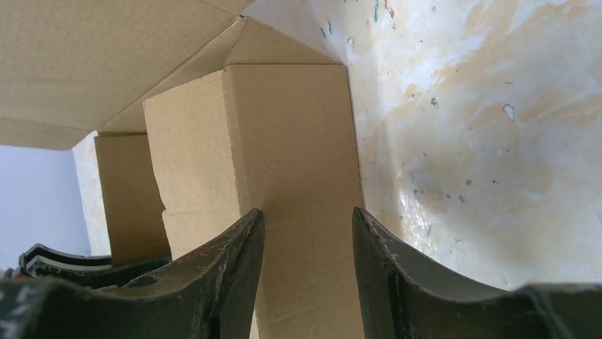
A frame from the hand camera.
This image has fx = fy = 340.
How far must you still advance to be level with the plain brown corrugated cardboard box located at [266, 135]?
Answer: Around 26 millimetres to go.
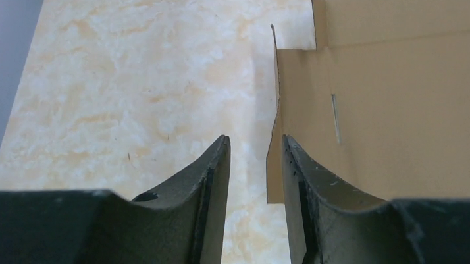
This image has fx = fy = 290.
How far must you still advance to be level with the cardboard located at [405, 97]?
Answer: Around 131 millimetres to go.
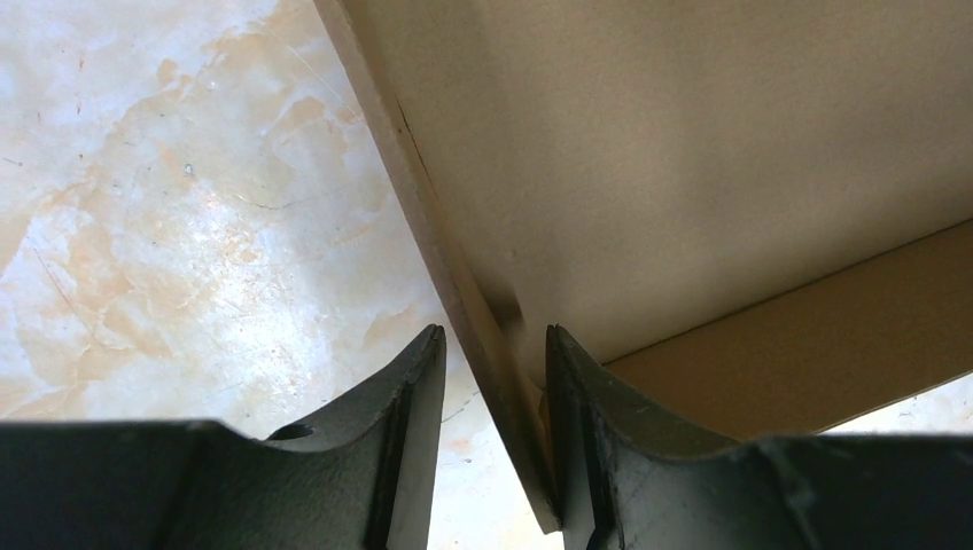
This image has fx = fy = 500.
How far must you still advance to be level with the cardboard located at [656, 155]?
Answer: Around 41 millimetres to go.
